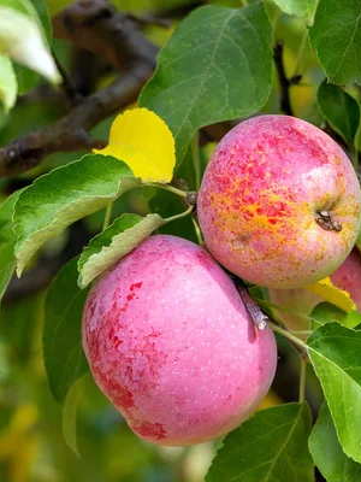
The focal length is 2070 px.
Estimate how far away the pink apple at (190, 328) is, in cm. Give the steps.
Edges: (114, 266), (239, 425)
Physical size ≈ 6.9 cm
Size in the image = √((239 - 114)² + (425 - 266)²) = 202 px
Distance = focal length × physical size / size in the image = 2070 × 6.9 / 202 = 70.7 cm
